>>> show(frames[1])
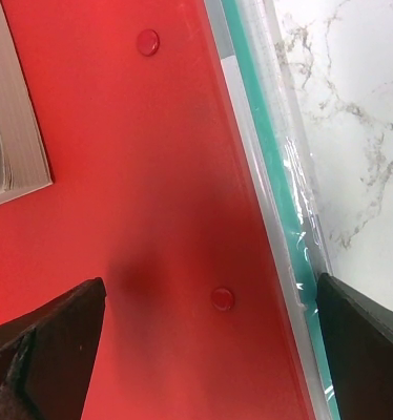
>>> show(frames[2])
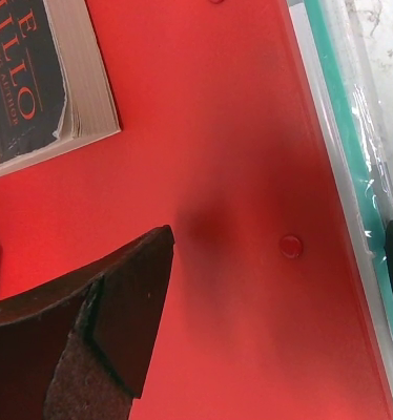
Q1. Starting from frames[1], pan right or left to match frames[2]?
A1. left

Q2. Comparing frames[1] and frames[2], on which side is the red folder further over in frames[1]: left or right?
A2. left

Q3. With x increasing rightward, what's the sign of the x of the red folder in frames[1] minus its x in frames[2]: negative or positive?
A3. negative

